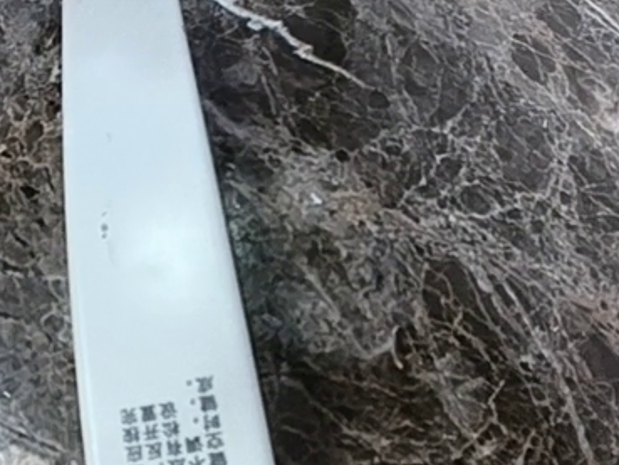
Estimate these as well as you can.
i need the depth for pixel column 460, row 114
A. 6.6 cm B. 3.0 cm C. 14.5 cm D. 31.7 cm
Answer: C.
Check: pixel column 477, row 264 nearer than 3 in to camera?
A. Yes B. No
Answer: B.
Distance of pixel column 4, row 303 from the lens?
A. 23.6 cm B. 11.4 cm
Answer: B.
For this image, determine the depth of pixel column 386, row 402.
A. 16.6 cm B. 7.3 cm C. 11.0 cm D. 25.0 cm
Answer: C.
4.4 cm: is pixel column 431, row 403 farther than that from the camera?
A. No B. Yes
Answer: B.
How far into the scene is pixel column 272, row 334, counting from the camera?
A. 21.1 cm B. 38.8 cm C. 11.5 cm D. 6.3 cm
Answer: C.
